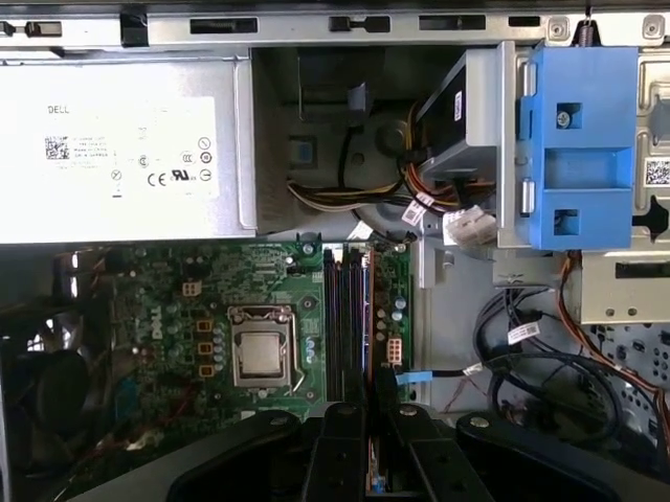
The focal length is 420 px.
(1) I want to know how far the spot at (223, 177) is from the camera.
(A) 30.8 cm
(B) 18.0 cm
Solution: B
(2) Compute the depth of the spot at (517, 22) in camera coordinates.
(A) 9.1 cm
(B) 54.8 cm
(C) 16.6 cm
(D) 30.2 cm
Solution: C
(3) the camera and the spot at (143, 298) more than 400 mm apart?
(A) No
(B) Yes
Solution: A
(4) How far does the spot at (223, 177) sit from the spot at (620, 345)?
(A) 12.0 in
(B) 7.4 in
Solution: A
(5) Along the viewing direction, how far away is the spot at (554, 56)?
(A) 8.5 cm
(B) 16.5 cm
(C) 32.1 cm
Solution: B
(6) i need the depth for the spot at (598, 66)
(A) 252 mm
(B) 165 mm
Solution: B
